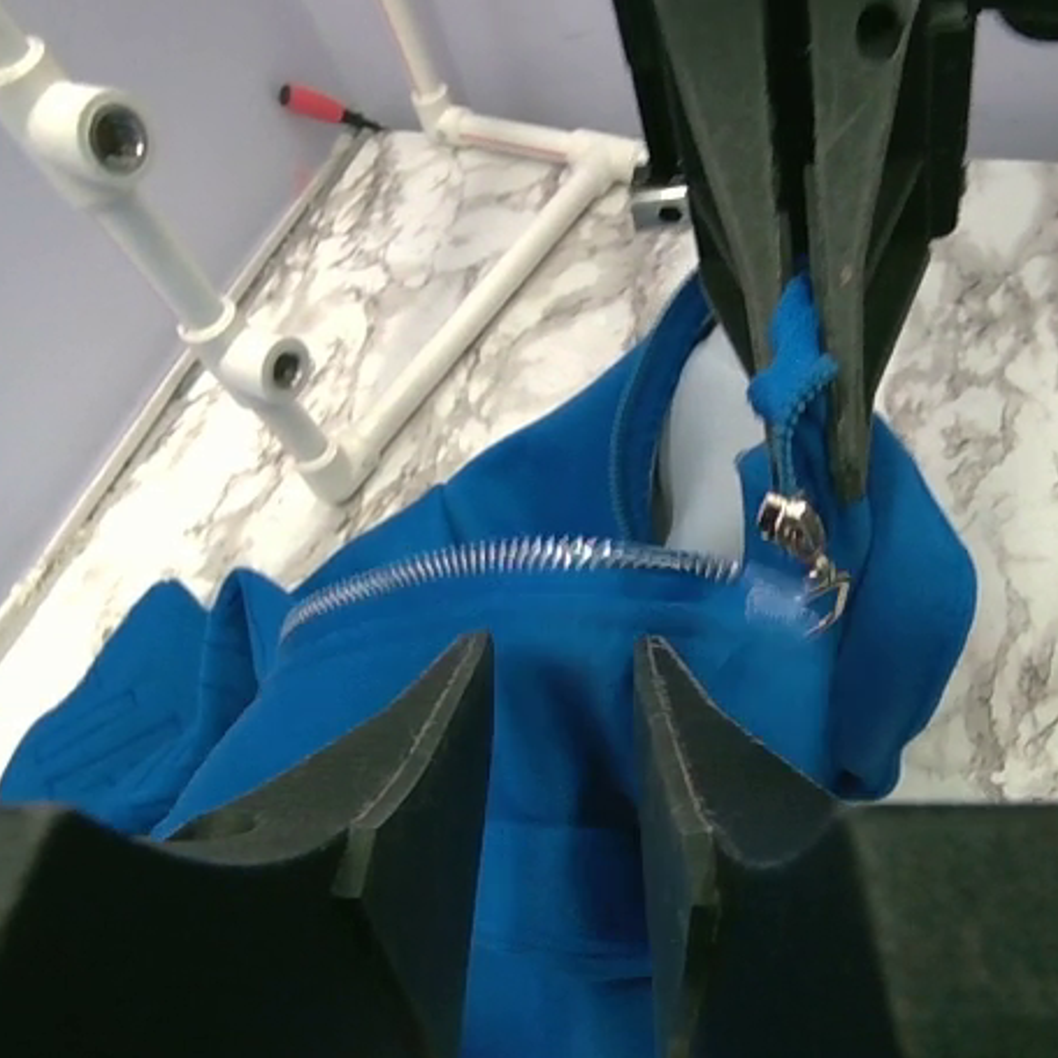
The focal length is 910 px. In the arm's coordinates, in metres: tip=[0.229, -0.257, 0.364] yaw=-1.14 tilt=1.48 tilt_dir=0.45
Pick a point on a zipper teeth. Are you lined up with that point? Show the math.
Zipper teeth: pixel (722, 571)
Where the gripper would land if lowered straight down: (574, 681)
Offset right in the image ≈ 0.026 m
Offset up in the image ≈ 0.021 m
Image right, in the arm's axes = (cos(yaw), sin(yaw)) = (cos(-1.14), sin(-1.14)) = (0.418, -0.909)
Image up, in the arm's axes = (-sin(yaw), cos(yaw)) = (0.909, 0.418)
Move = offset right · image right + offset up · image up = 0.026 · (0.418, -0.909) + 0.021 · (0.909, 0.418) = (0.030, -0.015) m
Goal = tip + move = (0.229, -0.257) + (0.030, -0.015) = (0.259, -0.272) m
Distance to move = √(0.030² + (-0.015)²) = 0.034 m
Lined up (within 0.02 m)? 0.034 ≥ 0.02, so no
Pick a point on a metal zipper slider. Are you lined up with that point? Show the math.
Metal zipper slider: pixel (790, 520)
Where the gripper would land if lowered straight down: (574, 681)
Offset right in the image ≈ 0.039 m
Offset up in the image ≈ 0.028 m
Image right, in the arm's axes = (cos(yaw), sin(yaw)) = (cos(-1.14), sin(-1.14)) = (0.418, -0.909)
Image up, in the arm's axes = (-sin(yaw), cos(yaw)) = (0.909, 0.418)
Move = offset right · image right + offset up · image up = 0.039 · (0.418, -0.909) + 0.028 · (0.909, 0.418) = (0.042, -0.024) m
Goal = tip + move = (0.229, -0.257) + (0.042, -0.024) = (0.271, -0.281) m
Distance to move = √(0.042² + (-0.024)²) = 0.048 m
Lined up (within 0.02 m)? 0.048 ≥ 0.02, so no
